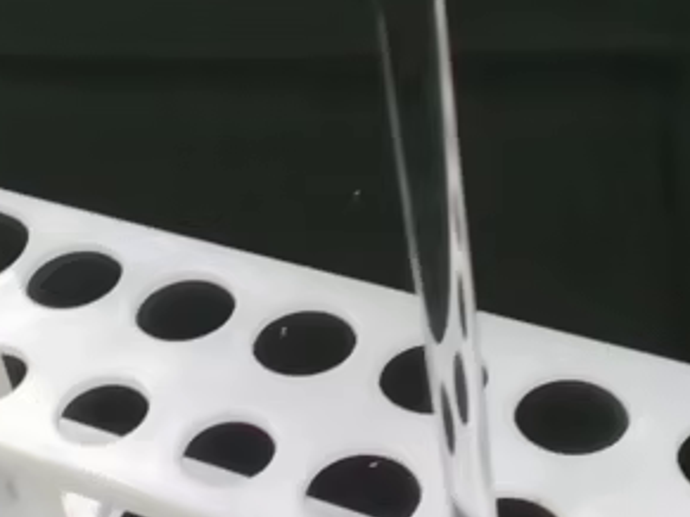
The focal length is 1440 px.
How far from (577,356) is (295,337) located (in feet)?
0.25

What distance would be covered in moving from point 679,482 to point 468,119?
0.26m

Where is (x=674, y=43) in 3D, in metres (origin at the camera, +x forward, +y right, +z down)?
(0.530, 0.118, -0.077)

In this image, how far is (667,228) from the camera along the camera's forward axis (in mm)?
453

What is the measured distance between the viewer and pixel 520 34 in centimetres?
54.2

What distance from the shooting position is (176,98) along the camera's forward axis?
52.7 cm

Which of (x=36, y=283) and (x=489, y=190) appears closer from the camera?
(x=36, y=283)

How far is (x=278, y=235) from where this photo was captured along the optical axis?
46.4 cm

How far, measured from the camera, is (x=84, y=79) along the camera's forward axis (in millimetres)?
541

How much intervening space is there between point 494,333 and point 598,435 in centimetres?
9.4

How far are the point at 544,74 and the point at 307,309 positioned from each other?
243mm

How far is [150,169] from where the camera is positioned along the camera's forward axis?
0.50 meters

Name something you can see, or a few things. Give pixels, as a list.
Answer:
- glass rod [446,330]

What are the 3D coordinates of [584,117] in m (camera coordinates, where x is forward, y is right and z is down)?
(0.500, 0.082, -0.048)

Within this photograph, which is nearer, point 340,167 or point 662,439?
point 662,439

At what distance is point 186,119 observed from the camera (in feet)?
1.69

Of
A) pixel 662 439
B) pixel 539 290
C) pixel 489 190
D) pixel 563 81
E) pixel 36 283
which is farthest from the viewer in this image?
pixel 563 81

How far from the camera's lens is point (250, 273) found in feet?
1.03
